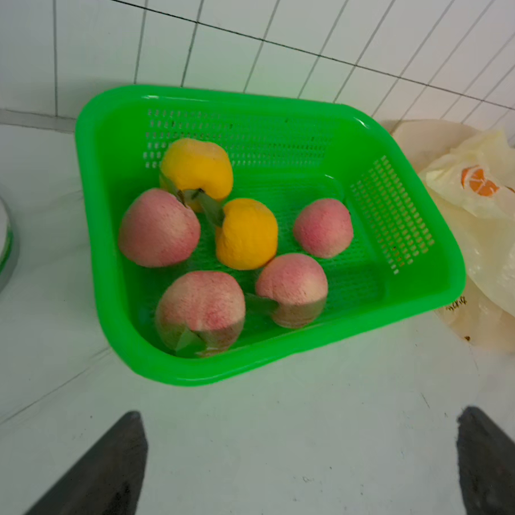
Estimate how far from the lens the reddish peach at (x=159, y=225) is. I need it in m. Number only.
0.328
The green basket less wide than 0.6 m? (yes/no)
yes
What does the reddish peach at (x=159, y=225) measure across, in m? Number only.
0.065
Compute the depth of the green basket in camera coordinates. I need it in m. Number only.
0.522
